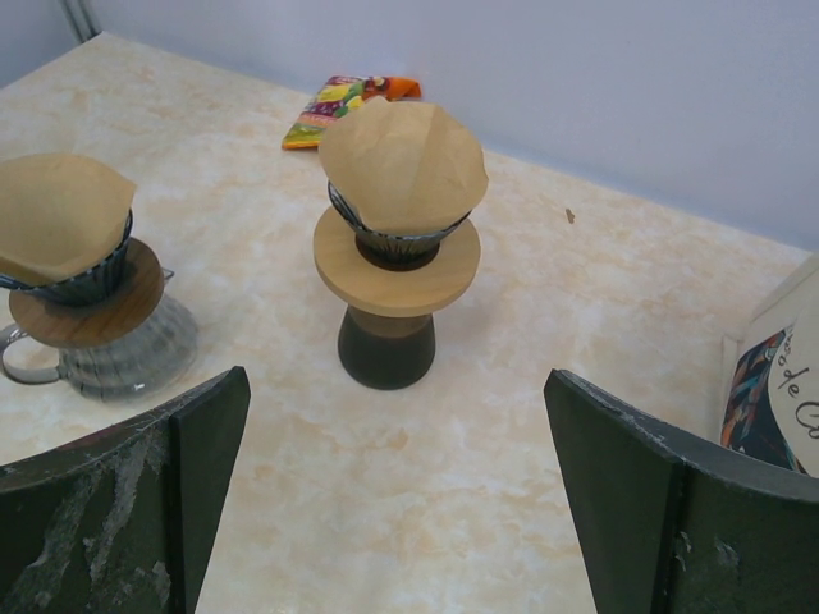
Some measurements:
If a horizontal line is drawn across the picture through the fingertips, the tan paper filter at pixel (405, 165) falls above it.
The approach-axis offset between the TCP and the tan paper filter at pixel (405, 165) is 183mm.
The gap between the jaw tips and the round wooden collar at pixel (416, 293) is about 188mm.
